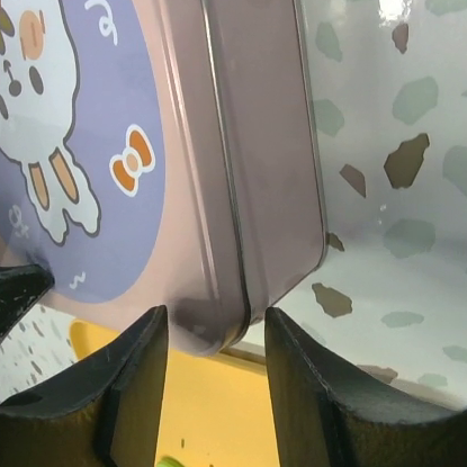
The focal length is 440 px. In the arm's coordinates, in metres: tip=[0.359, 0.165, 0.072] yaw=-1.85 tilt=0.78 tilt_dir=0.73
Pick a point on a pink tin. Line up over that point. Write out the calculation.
Pink tin: pixel (126, 127)
Going straight down, the gripper lands at: (215, 317)
Offset right in the image ≈ -0.028 m
Offset up in the image ≈ 0.061 m
Image right, in the arm's axes = (cos(yaw), sin(yaw)) = (cos(-1.85), sin(-1.85)) = (-0.276, -0.961)
Image up, in the arm's axes = (-sin(yaw), cos(yaw)) = (0.961, -0.276)
Move = offset right × image right + offset up × image up = -0.028 × (-0.276, -0.961) + 0.061 × (0.961, -0.276) = (0.066, 0.010) m
New position = tip + move = (0.359, 0.165) + (0.066, 0.010) = (0.425, 0.175) m
Length of the move = √(0.066² + 0.010²) = 0.067 m
Lined up before the move (within 0.02 m)? 0.067 ≥ 0.02, so no
